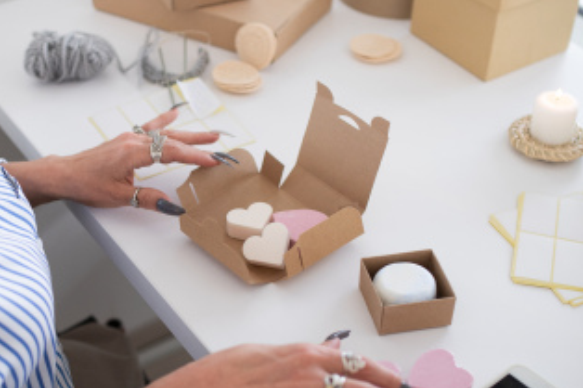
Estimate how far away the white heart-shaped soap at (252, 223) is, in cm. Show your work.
Edge pixels: (225, 227), (273, 213)
Actual size ≈ 5.7 cm
Apparent size = sqrt((273 - 225)^2 + (227 - 213)^2) = 50 px
Focal length ≈ 960 px
Depth = focal length * actual size / apparent size = 960 * 5.7 / 50 = 109.4 cm
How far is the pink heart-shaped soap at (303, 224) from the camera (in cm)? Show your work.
Edge pixels: (290, 242), (326, 215)
Actual size ≈ 5.3 cm
Apparent size = sqrt((326 - 290)^2 + (242 - 215)^2) = 45 px
Depth = focal length * actual size / apparent size = 960 * 5.3 / 45 = 113.1 cm
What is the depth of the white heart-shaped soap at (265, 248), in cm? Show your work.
Edge pixels: (242, 245), (289, 245)
Actual size ≈ 5.3 cm
Apparent size = 289 - 242 = 47 px
Depth = focal length * actual size / apparent size = 960 * 5.3 / 47 = 108.3 cm
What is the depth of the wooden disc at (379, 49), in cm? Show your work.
Edge pixels: (349, 49), (402, 49)
Actual size ≈ 7.9 cm
Apparent size = 402 - 349 = 53 px
Depth = focal length * actual size / apparent size = 960 * 7.9 / 53 = 143.1 cm
